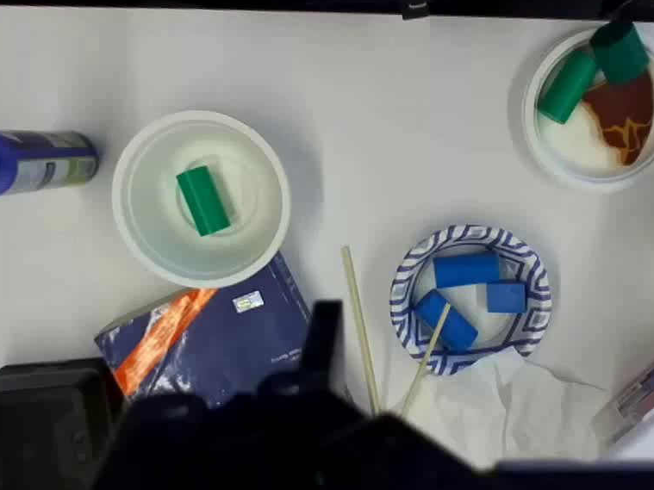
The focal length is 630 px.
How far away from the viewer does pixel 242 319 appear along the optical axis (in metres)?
0.592

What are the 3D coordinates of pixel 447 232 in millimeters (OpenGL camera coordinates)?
(111, 12, -570)

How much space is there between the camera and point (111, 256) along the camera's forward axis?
644mm

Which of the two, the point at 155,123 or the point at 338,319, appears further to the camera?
the point at 155,123

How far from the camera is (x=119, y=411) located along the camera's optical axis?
0.623 m

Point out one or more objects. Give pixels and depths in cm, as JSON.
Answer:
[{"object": "white table", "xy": [372, 156], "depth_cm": 60.2}, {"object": "patterned bowl", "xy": [470, 297], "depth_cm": 61.1}, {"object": "thin white crumpled wipe", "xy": [517, 410], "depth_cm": 63.2}]

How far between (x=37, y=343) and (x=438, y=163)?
43.8cm

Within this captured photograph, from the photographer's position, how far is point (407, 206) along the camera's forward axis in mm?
607

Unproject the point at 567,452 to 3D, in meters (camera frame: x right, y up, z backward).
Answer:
(0.250, -0.217, -0.634)

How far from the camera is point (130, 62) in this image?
61.0cm

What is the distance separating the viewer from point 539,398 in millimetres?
628

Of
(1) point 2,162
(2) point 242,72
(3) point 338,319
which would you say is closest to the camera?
(3) point 338,319

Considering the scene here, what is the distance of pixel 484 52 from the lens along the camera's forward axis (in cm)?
57.6

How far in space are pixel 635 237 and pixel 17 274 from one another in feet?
1.990

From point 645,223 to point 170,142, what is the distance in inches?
17.82

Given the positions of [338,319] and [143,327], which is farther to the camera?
[143,327]

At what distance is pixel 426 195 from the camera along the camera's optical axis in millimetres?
603

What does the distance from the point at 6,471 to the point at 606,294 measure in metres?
0.573
